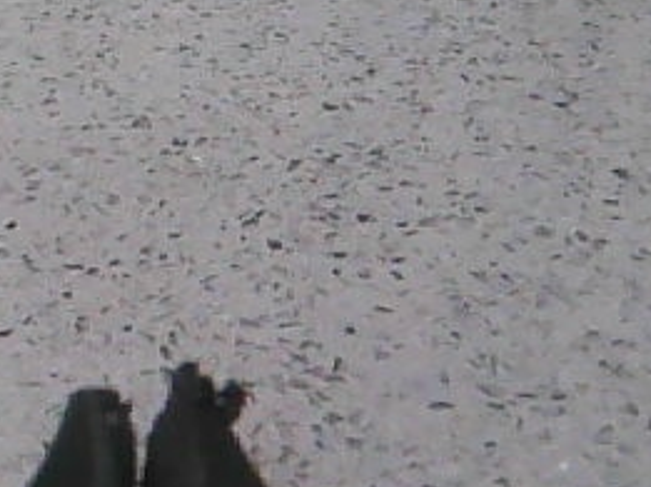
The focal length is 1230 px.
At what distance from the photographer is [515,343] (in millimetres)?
195

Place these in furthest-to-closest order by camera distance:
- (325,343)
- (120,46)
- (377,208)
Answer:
(120,46)
(377,208)
(325,343)

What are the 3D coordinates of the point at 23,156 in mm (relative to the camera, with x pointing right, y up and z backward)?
(-55, 16, -219)

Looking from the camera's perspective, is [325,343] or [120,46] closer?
[325,343]

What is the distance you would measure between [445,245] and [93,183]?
0.201ft

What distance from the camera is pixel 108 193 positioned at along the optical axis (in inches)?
8.36

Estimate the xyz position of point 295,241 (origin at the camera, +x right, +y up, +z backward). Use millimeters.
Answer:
(-5, 0, -207)

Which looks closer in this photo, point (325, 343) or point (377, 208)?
point (325, 343)

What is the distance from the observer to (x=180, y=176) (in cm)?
21.8

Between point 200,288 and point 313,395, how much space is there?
2.7 centimetres

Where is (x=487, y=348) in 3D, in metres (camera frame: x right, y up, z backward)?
(0.024, -0.015, -0.193)

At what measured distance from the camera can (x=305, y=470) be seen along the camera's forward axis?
6.75 inches

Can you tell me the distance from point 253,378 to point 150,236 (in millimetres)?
35

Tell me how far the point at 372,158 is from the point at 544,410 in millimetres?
62

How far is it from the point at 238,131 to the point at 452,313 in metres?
0.06

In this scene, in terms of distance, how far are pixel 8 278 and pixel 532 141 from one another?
0.10m

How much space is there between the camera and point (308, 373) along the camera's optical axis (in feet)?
0.61

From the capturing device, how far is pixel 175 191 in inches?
8.45

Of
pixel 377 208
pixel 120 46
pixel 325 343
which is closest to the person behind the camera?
pixel 325 343

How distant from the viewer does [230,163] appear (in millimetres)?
222

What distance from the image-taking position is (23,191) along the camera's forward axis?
0.21 meters

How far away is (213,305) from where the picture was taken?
7.62 inches
